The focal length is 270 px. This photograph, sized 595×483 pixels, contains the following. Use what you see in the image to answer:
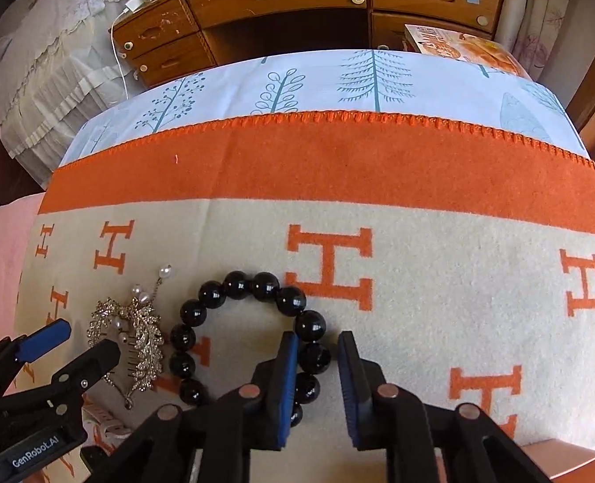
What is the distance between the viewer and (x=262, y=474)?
0.339ft

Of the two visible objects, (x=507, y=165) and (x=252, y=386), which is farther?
(x=507, y=165)

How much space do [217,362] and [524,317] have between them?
0.174m

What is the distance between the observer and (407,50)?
1.400 ft

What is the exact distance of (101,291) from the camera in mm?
170

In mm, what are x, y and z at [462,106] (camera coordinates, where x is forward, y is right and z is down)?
(166, 127, -113)

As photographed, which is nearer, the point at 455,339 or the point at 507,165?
the point at 455,339

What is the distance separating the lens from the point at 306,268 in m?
0.142

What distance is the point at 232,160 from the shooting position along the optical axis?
0.183m

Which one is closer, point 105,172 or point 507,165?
point 507,165

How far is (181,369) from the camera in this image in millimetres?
126

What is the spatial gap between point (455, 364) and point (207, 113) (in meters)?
0.263

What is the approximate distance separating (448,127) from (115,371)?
29.4 cm

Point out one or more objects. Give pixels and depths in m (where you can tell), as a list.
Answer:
- orange-H blanket [448, 274]: 0.124 m
- black bead bracelet [237, 318]

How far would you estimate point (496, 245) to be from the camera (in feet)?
0.404

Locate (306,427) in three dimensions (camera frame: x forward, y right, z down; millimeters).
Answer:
(111, 3, 92)

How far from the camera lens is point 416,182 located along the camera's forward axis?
0.147 metres

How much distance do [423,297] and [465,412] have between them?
74 millimetres
